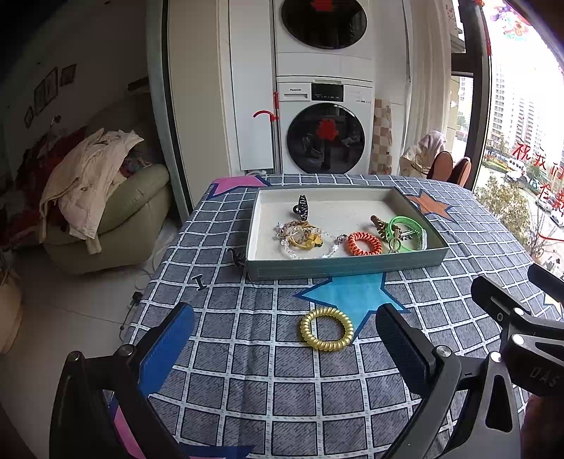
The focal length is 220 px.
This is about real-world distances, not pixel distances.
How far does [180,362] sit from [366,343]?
195mm

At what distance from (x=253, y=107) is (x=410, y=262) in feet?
4.08

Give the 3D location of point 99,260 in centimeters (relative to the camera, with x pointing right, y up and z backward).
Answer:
(-98.2, -9.8, -84.7)

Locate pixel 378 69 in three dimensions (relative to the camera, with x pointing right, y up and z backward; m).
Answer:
(0.627, 1.146, -1.010)

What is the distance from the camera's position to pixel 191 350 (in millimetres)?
197

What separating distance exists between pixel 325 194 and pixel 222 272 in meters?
0.25

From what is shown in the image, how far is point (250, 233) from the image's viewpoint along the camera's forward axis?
299 millimetres

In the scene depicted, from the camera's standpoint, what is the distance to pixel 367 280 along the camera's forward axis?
0.867ft

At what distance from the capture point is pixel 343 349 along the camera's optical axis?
7.63 inches

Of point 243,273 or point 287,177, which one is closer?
point 243,273

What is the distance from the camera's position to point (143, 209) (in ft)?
2.67

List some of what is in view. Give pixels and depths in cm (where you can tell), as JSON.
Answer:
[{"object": "green bangle", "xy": [409, 230]}, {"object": "yellow charm", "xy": [301, 238], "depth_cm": 32.4}, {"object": "orange coil tie", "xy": [364, 243]}, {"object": "small black clip", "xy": [199, 281], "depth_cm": 27.8}, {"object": "gold coil hair tie", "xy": [327, 328]}, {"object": "sofa", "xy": [117, 218], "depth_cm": 76.2}]

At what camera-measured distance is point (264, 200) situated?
42.6 centimetres

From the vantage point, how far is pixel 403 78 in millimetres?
1039

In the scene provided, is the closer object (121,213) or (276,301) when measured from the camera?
(276,301)

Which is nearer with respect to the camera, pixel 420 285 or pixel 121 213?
pixel 420 285

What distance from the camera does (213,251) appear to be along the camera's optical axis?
325 millimetres

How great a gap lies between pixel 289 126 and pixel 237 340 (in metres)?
1.25
